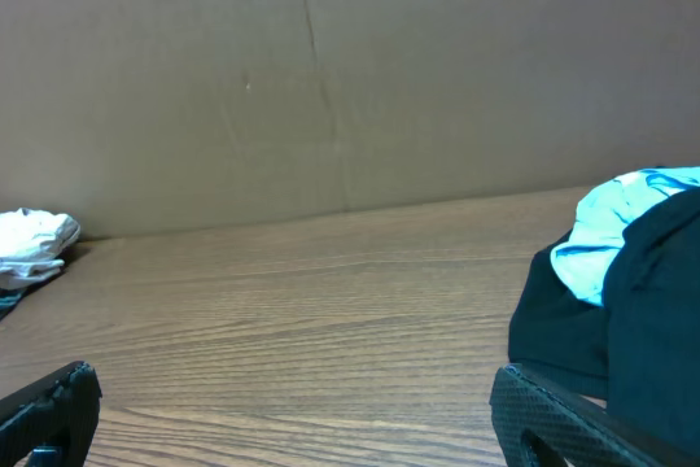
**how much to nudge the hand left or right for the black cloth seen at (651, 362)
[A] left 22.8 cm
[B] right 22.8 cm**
B

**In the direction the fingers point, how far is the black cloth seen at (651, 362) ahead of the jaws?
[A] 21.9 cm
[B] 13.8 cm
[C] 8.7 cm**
B

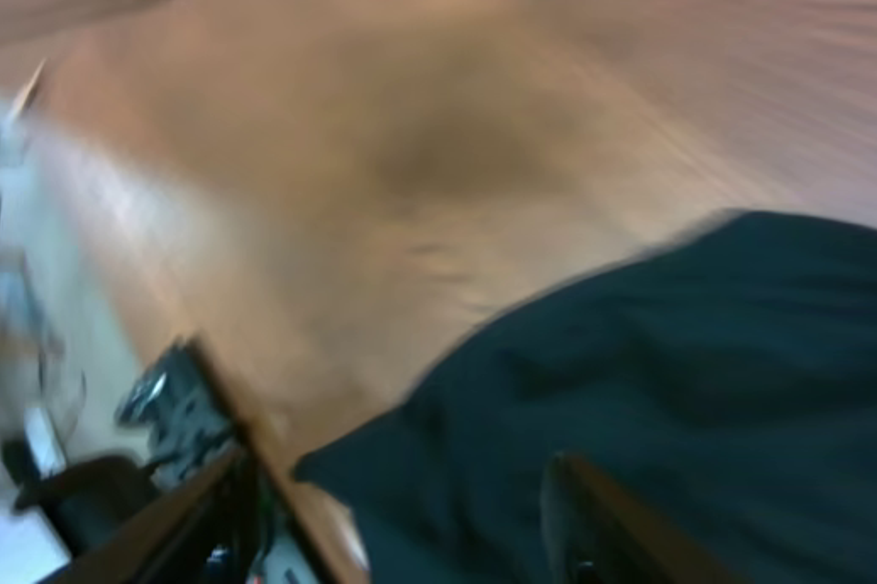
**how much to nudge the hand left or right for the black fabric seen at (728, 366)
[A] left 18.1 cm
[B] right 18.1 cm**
B

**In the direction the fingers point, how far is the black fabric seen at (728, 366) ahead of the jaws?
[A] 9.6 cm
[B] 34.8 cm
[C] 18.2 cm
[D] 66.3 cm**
C

